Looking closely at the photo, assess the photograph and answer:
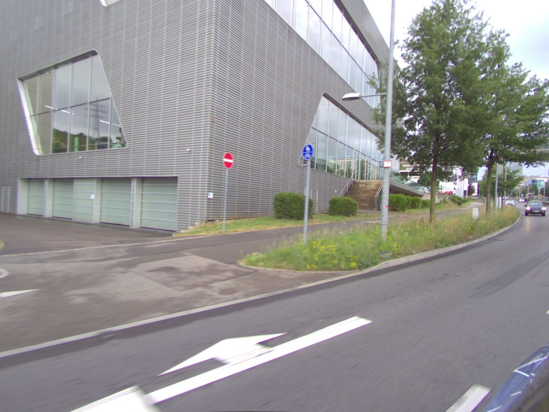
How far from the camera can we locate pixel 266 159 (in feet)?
70.9

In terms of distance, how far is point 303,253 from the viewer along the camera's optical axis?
792 centimetres

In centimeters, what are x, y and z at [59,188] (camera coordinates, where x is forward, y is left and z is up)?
(2524, 1661, 132)

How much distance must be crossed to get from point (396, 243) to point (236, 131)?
37.1ft

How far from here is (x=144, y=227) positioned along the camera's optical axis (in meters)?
20.1

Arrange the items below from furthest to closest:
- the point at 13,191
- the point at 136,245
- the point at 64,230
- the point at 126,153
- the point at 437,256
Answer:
the point at 13,191, the point at 126,153, the point at 64,230, the point at 437,256, the point at 136,245

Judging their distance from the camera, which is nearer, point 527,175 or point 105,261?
point 105,261

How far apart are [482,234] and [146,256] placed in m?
14.7

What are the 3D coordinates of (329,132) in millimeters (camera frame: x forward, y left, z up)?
(30984, -4859, 6339)

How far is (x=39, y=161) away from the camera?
83.5 ft

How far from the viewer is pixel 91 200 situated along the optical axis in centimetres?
2231

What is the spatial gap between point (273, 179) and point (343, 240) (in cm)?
1330

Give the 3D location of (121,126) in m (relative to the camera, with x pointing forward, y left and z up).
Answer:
(20.10, 9.29, 4.65)

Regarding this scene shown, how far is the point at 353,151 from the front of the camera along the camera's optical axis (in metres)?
37.3

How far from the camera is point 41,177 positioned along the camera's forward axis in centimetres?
2662

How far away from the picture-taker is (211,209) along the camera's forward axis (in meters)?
17.1

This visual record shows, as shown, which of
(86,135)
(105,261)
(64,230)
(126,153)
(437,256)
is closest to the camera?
(105,261)

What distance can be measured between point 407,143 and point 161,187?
1333 centimetres

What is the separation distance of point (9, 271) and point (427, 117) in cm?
1288

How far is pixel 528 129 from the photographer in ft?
82.6

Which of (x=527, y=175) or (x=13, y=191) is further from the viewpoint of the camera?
(x=527, y=175)

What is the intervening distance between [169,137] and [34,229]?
7.76 m
